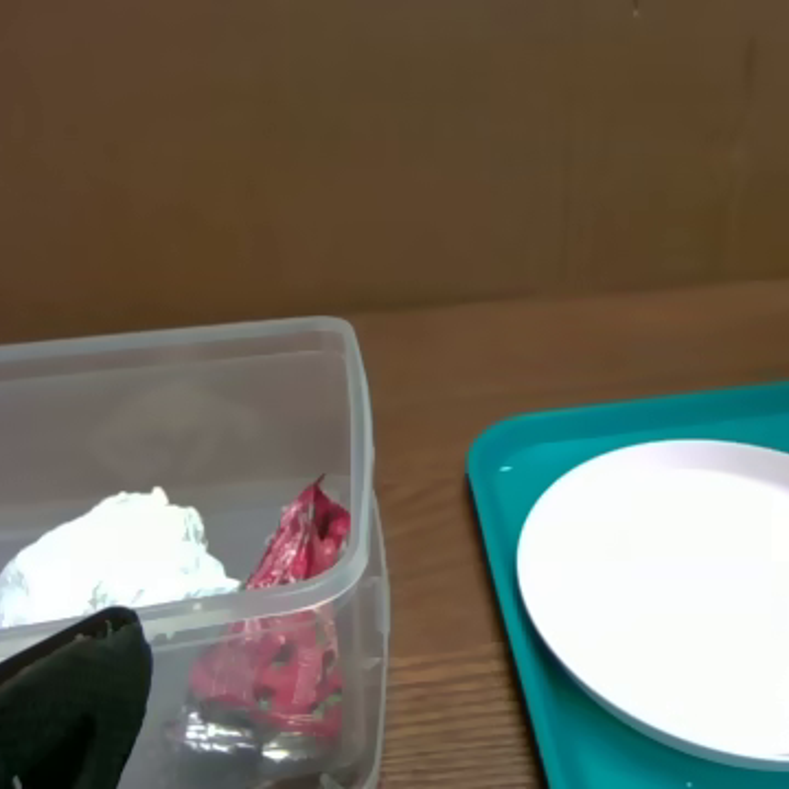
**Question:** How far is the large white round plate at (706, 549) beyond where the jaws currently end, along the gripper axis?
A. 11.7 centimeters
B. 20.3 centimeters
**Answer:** B

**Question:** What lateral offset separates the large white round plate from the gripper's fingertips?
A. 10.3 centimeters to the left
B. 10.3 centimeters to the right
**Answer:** B

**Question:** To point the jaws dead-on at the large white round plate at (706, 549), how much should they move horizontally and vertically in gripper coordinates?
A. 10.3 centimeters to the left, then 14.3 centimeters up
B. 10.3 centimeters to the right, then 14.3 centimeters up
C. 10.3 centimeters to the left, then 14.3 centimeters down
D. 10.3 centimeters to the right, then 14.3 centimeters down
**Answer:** D

